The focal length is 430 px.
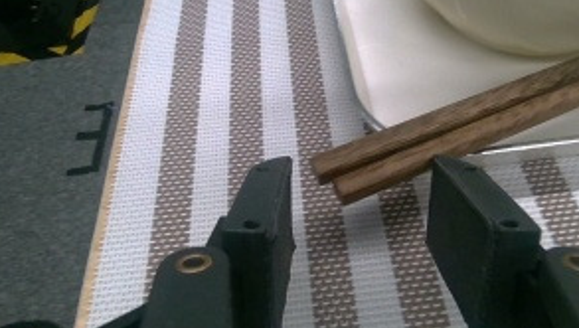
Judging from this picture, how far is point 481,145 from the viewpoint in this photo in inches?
3.87

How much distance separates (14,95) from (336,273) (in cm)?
119.4

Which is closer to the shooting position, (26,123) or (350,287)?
(350,287)

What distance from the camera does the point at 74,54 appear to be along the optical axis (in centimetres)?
114.7

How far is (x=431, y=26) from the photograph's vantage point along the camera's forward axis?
163mm

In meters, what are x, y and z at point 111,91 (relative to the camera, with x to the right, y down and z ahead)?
(-0.421, -0.171, 1.051)

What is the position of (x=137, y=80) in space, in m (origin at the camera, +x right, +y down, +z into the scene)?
(-0.057, -0.032, 0.167)

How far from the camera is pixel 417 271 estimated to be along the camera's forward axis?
11.3cm

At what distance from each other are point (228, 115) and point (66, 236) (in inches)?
31.92

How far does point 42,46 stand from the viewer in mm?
1166

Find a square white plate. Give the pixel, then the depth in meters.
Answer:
(413, 58), 0.155 meters

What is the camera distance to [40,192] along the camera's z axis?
90.5cm

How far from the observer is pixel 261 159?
0.459 ft

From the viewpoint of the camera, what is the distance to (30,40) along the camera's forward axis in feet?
3.883

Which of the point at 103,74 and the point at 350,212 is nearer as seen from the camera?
the point at 350,212

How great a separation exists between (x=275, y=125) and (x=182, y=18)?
74mm

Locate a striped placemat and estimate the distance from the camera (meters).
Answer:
(226, 80), 0.162 meters

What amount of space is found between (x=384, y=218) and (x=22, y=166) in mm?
1017

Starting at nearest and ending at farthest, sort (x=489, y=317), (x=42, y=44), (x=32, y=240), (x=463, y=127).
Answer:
(x=489, y=317) → (x=463, y=127) → (x=32, y=240) → (x=42, y=44)
